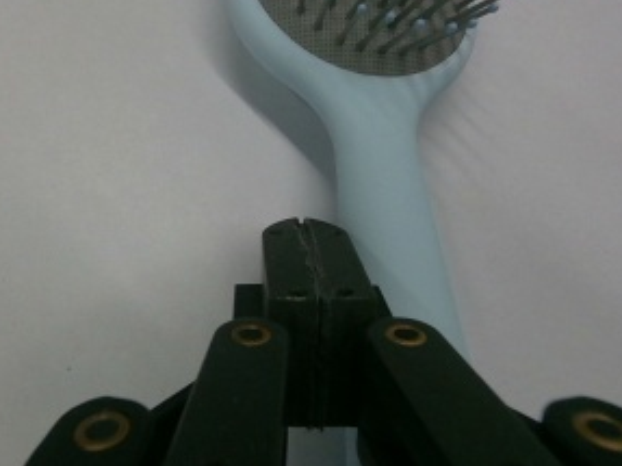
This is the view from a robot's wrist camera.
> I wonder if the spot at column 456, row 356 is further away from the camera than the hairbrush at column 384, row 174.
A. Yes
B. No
B. No
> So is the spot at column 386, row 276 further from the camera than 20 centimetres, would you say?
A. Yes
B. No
B. No
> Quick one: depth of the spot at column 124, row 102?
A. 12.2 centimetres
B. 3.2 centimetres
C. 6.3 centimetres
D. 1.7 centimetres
A. 12.2 centimetres
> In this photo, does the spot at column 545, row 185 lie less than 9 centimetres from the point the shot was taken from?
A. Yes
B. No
B. No
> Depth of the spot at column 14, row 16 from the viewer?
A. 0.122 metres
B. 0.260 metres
A. 0.122 metres
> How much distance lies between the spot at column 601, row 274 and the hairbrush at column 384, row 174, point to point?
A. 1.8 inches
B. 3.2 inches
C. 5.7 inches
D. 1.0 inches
B. 3.2 inches
